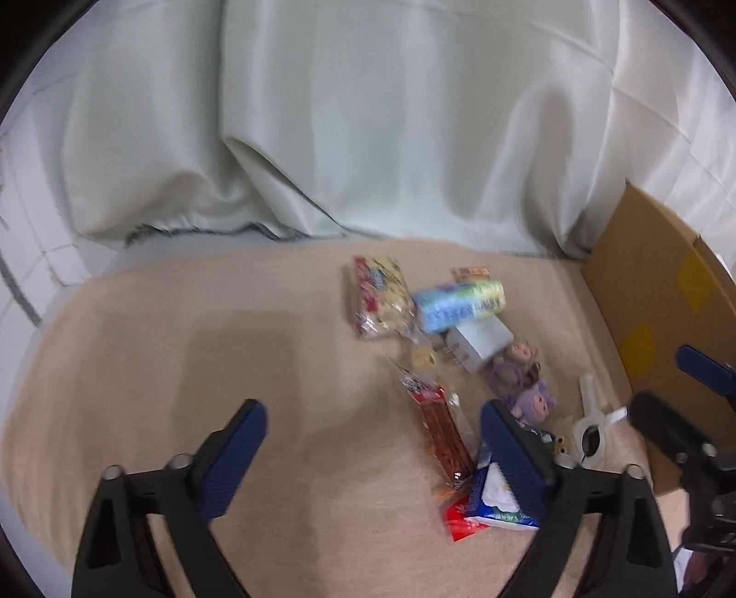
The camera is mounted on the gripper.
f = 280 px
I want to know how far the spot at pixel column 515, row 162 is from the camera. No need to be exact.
11 in.

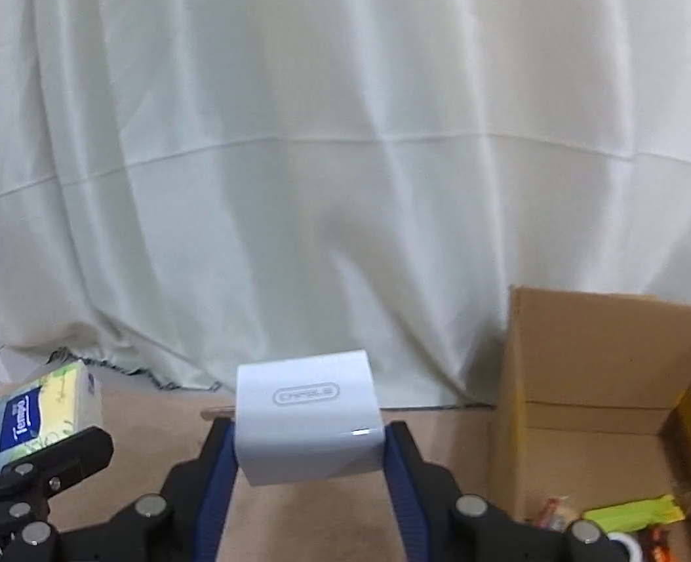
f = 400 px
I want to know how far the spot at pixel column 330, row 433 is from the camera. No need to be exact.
4 in.

